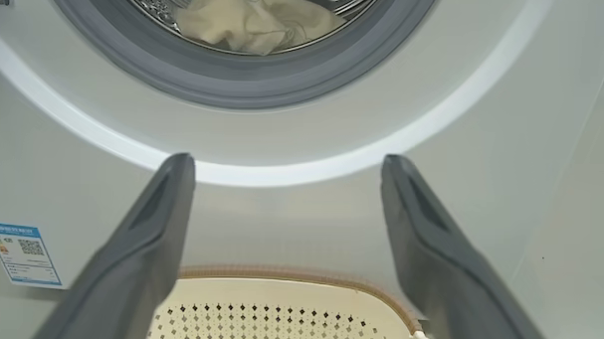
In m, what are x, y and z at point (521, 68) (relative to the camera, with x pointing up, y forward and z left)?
(0.077, 0.369, -0.167)

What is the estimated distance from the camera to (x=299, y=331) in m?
0.533

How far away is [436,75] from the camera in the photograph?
39.6 cm

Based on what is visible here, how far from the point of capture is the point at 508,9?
35.5 cm

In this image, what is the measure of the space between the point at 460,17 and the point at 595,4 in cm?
9.1

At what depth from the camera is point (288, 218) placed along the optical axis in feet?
1.608

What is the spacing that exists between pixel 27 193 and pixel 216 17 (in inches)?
10.20

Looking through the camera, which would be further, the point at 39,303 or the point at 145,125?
the point at 39,303

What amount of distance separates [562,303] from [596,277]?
0.244 ft

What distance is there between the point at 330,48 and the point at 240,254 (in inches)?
9.66

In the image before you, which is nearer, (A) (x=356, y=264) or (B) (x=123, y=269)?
(B) (x=123, y=269)

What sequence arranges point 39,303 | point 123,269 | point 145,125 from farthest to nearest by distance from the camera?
point 39,303
point 145,125
point 123,269

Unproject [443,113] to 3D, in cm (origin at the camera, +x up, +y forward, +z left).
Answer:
(4.6, 40.7, -11.7)

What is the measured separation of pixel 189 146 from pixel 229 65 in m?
0.088

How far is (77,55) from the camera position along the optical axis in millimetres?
398

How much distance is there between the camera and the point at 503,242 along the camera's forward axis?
501mm

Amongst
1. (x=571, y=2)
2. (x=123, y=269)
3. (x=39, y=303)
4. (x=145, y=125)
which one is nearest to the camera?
(x=123, y=269)

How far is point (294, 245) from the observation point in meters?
0.517

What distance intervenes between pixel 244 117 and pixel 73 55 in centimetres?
15.5

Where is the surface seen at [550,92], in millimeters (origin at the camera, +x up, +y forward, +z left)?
(60, 383, -195)

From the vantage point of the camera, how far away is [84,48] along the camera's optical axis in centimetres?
39.5

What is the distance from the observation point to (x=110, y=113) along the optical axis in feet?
1.432

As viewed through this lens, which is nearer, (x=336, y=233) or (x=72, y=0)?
(x=72, y=0)
